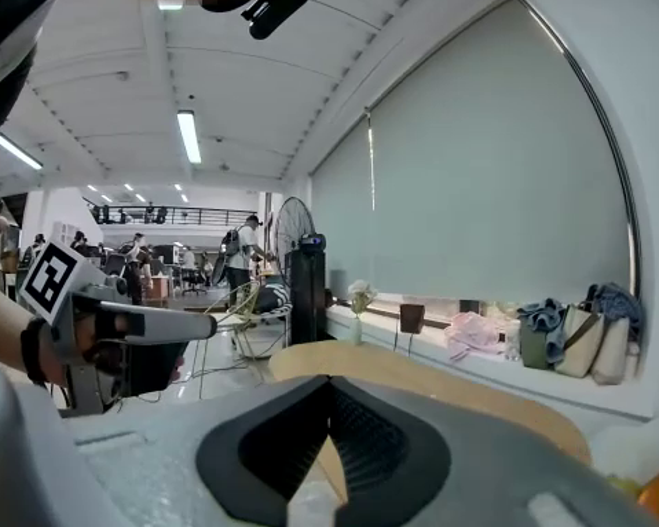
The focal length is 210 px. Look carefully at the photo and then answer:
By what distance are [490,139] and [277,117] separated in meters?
2.404

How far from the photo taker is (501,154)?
0.863 metres

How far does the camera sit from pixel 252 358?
166.9cm

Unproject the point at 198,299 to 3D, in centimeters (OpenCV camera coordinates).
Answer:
(-258.2, 67.7, 374.3)

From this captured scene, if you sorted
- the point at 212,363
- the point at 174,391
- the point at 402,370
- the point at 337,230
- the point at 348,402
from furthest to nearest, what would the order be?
1. the point at 337,230
2. the point at 212,363
3. the point at 174,391
4. the point at 402,370
5. the point at 348,402

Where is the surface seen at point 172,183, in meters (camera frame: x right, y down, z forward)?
(-2.856, -1.490, 3.249)

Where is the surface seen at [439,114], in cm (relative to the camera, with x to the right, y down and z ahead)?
(74.3, -103.4, 118.7)

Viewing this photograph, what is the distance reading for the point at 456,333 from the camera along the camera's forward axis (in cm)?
97.6

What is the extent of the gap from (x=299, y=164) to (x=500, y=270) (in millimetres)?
3086

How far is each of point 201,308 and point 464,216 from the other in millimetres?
3639

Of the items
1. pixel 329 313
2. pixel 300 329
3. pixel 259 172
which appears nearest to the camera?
pixel 300 329

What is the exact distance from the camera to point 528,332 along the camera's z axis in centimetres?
61.9

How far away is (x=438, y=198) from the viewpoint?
1261 millimetres

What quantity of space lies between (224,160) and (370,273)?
3.103 m

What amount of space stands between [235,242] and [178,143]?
5.909 ft

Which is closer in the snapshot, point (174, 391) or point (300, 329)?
point (174, 391)

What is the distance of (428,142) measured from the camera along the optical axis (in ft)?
4.259

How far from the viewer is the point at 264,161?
133.36 inches

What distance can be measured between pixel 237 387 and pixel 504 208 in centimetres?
189.8

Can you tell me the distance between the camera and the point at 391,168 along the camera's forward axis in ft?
5.424

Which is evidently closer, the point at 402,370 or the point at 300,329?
the point at 402,370

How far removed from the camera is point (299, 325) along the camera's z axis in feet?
6.128

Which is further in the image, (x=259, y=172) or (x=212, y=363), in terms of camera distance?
(x=259, y=172)
